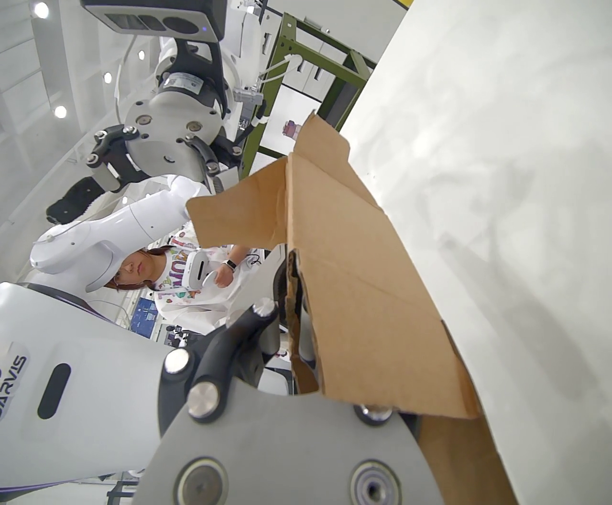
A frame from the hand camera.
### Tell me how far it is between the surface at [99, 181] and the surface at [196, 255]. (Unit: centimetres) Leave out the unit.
75.4

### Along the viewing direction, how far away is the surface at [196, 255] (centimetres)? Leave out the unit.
86.1

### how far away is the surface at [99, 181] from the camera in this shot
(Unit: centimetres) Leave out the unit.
15.8

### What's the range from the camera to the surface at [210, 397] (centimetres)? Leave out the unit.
5.5

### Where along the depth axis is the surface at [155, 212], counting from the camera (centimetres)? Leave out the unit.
46.2

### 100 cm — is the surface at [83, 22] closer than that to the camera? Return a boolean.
false

